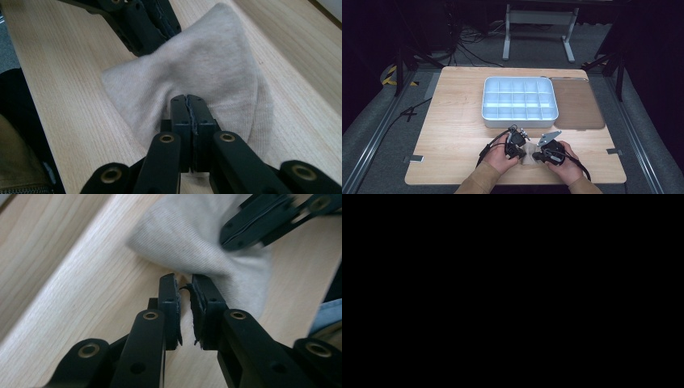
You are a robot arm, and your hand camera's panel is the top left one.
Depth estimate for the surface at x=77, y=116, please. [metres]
It's roughly 0.128m from the lens.
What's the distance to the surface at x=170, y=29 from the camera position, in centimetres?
Around 10.5cm.
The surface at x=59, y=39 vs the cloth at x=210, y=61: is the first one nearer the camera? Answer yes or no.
No.
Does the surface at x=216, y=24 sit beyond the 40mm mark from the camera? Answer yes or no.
Yes.
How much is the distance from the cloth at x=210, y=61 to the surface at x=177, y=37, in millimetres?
Approximately 19mm.
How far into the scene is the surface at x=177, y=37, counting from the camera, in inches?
Its depth is about 3.3in.
